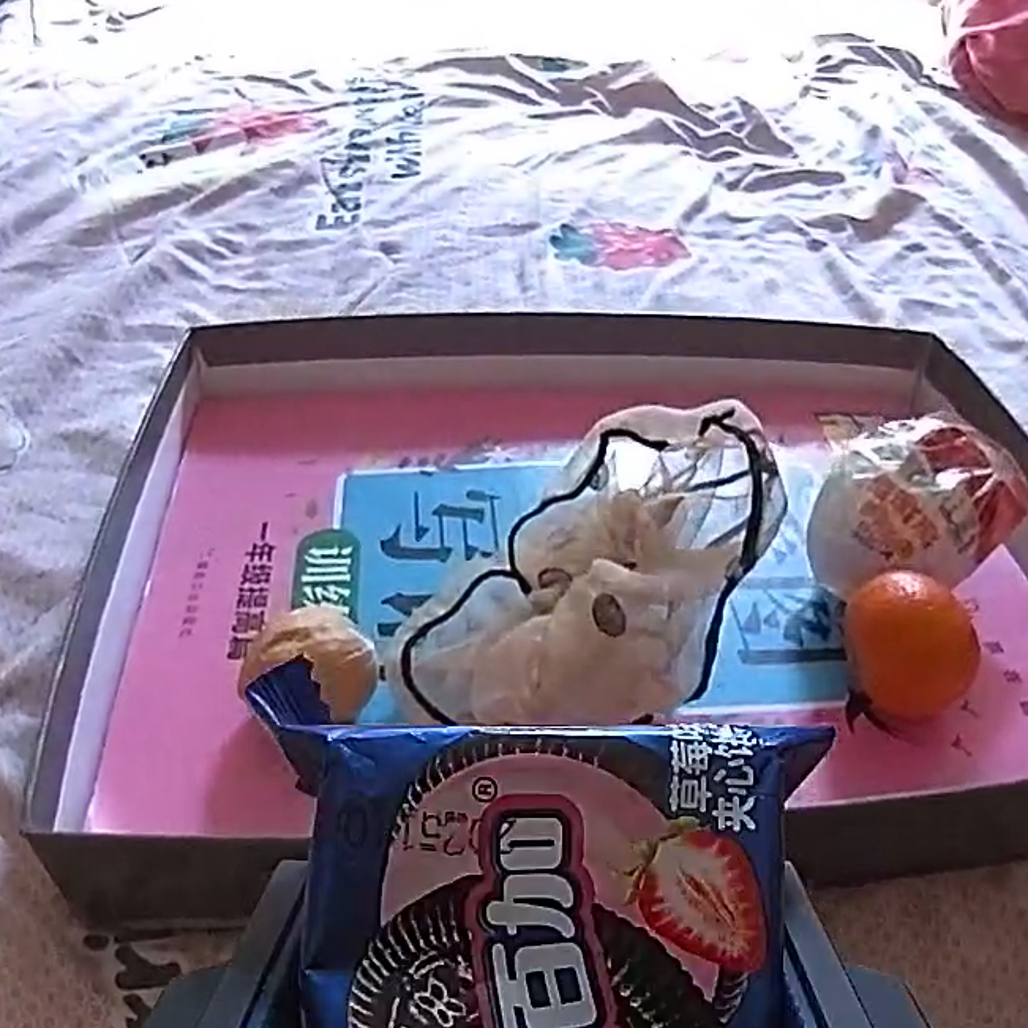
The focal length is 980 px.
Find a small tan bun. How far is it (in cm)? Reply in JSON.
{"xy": [311, 656], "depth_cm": 23.0}
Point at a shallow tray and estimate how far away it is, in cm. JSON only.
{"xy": [120, 531], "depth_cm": 26.6}
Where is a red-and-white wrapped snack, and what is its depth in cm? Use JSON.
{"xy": [915, 506], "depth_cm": 26.1}
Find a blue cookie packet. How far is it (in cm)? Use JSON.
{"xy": [551, 997], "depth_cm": 9.1}
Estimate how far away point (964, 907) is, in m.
0.22
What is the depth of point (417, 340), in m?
0.35
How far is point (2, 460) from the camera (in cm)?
31.1
